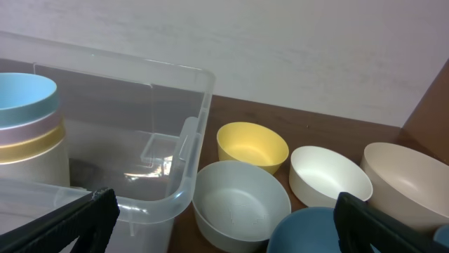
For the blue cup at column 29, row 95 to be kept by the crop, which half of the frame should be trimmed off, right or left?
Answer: right
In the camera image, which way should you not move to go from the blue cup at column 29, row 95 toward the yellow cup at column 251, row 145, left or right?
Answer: left
